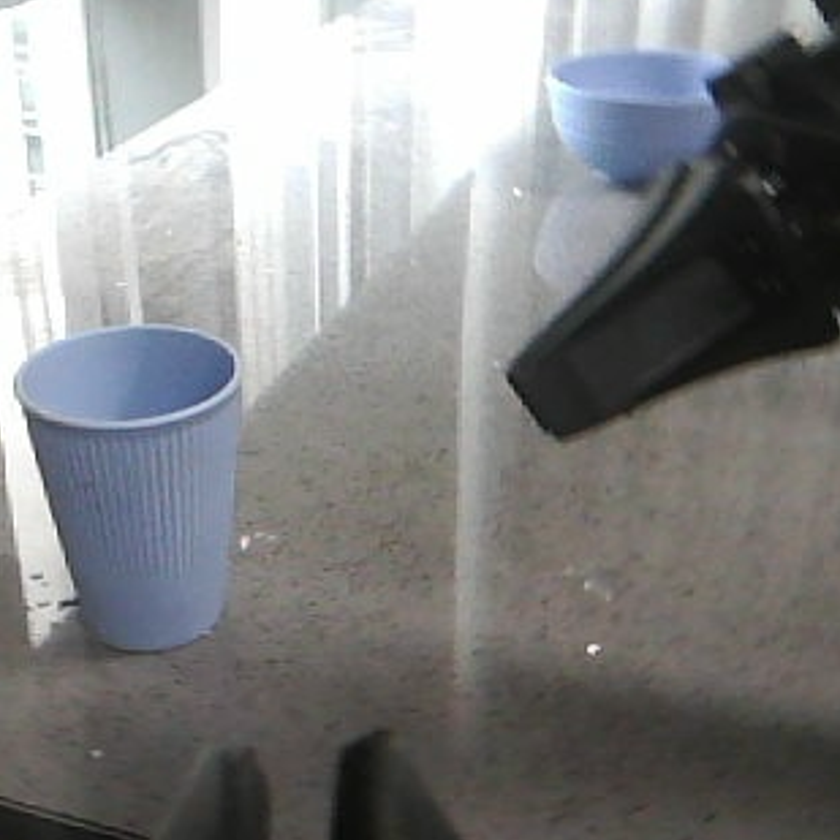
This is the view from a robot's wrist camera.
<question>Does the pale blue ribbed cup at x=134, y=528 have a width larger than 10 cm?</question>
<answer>no</answer>
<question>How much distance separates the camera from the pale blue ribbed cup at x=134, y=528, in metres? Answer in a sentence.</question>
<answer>The camera is separated from the pale blue ribbed cup at x=134, y=528 by 0.483 m.</answer>
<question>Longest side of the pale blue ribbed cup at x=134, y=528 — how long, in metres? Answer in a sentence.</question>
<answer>The length of the pale blue ribbed cup at x=134, y=528 is about 0.124 m.</answer>
